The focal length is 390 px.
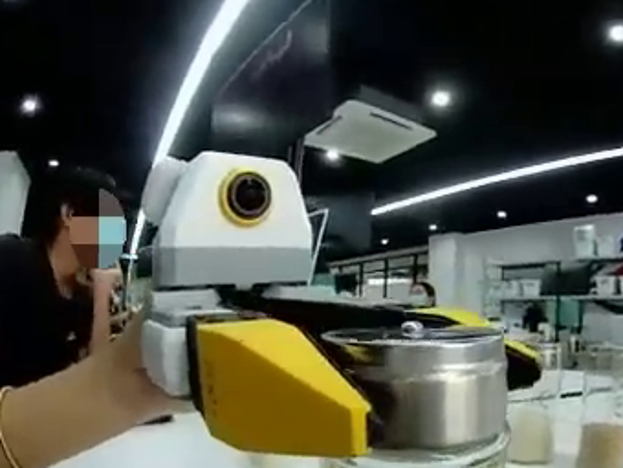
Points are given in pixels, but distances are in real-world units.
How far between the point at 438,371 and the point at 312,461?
0.332 meters

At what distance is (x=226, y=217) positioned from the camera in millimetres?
172

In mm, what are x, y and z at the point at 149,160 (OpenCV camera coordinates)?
(-2130, -1010, 4671)

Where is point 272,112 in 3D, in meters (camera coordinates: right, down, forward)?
(-0.098, -0.272, 0.842)

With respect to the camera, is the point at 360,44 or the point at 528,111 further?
the point at 528,111

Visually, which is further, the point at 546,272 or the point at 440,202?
the point at 440,202

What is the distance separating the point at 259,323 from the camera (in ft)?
0.270

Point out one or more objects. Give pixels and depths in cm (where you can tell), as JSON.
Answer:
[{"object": "person", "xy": [22, 322]}, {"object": "shiny metal cap", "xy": [420, 391], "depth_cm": 6.6}]

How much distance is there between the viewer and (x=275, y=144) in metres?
0.812

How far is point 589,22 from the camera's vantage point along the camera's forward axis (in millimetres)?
1907

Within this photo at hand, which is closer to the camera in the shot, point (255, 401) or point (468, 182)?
point (255, 401)

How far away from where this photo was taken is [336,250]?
7.003 feet

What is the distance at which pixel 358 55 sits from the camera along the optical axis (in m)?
2.859

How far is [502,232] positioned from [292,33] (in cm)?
538.3

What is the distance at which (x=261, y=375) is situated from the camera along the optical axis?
0.221 feet

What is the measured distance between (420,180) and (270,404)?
17.241 ft

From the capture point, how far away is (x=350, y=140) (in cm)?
360.6

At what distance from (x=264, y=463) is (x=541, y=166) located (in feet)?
14.046
